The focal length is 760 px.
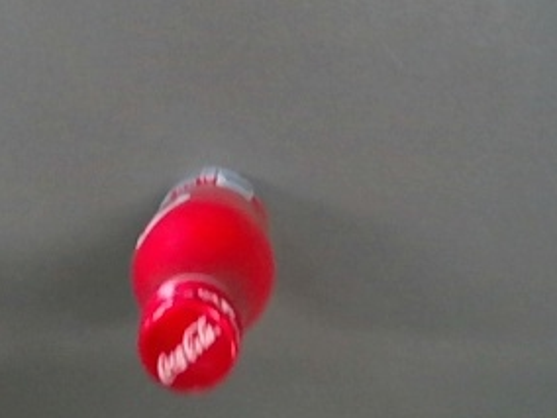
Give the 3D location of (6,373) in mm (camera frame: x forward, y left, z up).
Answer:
(370, 135, -82)

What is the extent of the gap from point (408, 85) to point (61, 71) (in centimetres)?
16.4

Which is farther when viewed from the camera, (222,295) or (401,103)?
(401,103)

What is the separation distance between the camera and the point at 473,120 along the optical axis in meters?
0.365

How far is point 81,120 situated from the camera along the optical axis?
0.353 metres

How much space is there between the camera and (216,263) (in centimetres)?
23.0

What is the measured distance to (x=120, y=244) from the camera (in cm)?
36.4

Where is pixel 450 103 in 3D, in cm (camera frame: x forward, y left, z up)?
(36.3, -8.1, 5.0)

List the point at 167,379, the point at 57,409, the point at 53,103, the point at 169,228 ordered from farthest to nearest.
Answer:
the point at 57,409, the point at 53,103, the point at 169,228, the point at 167,379

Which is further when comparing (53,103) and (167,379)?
(53,103)

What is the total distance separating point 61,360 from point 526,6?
0.281m

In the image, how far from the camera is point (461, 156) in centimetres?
36.8

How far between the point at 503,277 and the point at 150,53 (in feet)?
0.663

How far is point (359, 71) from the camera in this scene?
0.358 m

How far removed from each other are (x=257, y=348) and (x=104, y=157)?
12.0 cm

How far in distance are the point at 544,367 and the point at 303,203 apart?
0.482ft

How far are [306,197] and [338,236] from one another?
25mm

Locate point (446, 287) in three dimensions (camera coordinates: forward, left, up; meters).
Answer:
(0.377, -0.081, -0.038)

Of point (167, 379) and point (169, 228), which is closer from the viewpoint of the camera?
point (167, 379)

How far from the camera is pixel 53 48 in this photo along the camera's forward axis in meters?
0.348

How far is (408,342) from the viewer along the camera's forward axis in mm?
380

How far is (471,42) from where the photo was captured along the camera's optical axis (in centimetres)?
36.0

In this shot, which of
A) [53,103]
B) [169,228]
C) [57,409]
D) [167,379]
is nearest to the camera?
[167,379]
